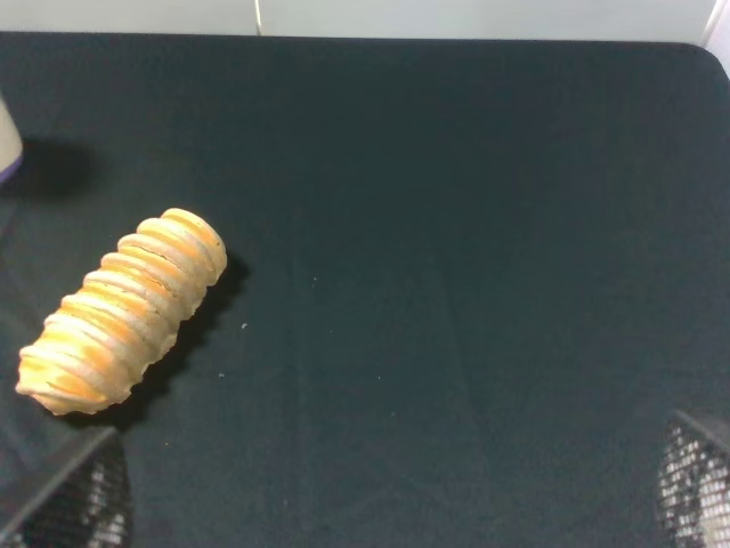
What distance is the surface at column 183, row 395 from the camera at? Use millimeters. Tell me briefly.
Roughly 395 millimetres from the viewpoint.
What distance is the surface at column 569, row 102 from the camera at? Use millimeters. Tell me briefly.
Roughly 587 millimetres from the viewpoint.
What distance is the surface at column 292, row 102 from the camera at? Use millimeters. Tell me briefly.
Roughly 578 millimetres from the viewpoint.
